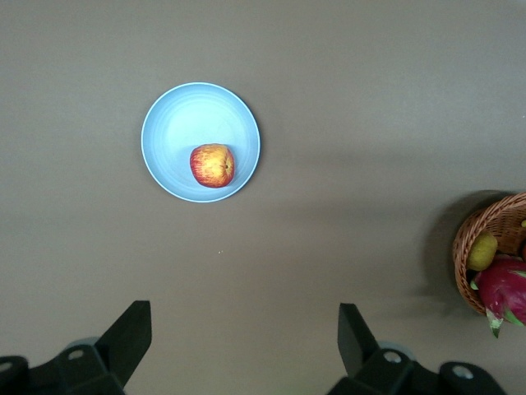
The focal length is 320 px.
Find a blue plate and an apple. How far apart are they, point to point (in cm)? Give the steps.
Blue plate: at (196, 114), depth ≈ 54.2 cm
Apple: at (212, 168), depth ≈ 49.5 cm
Gap in the image plane ≈ 10.2 cm
Depth gap = 54.2 − 49.5 = 4.7 cm
Straight-line distance = √(gap in the image plane² + depth gap²) = √(10.2² + 4.7²) = 11.2 cm
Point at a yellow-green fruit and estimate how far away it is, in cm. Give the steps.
Position in the image: (485, 246)
Edges: (475, 270), (490, 233)
Span in the image = √((490 − 475)² + (270 − 233)²) = 40 px
Physical span ≈ 6.9 cm
Distance = focal length × physical span ÷ span in the image = 320 × 6.9 ÷ 40 = 55.2 cm
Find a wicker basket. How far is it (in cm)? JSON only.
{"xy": [503, 217], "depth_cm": 58.8}
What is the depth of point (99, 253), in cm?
59.4
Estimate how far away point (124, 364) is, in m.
0.122
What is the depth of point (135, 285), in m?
0.610
